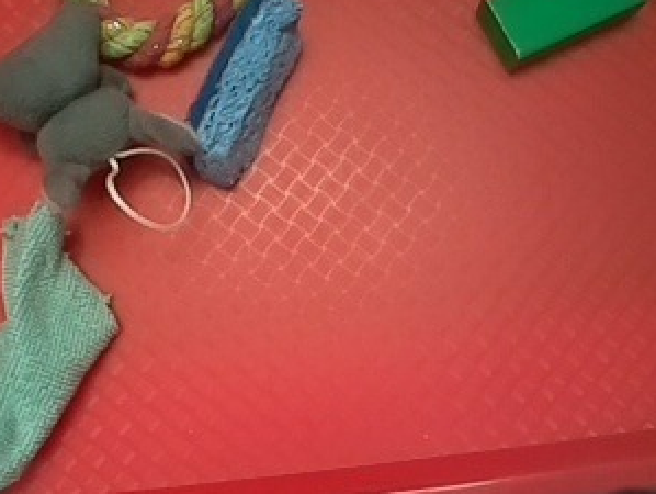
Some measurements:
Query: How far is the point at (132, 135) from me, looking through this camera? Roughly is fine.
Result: Approximately 29 cm.
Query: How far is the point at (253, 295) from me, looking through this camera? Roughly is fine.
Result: Approximately 30 cm.
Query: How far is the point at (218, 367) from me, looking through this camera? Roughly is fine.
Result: Approximately 29 cm.
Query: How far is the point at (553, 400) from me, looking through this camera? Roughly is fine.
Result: Approximately 30 cm.
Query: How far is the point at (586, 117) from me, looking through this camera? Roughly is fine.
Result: Approximately 32 cm.
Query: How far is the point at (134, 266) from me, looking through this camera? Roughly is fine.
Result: Approximately 30 cm.
